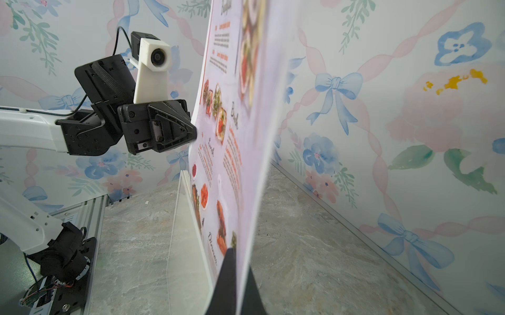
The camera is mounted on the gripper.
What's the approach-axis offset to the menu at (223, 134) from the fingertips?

65 millimeters.

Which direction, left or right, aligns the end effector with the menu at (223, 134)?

Left.

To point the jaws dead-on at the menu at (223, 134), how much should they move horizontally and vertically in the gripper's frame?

15 millimeters left, then 43 millimeters up.

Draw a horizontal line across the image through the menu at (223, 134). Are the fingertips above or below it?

Below.

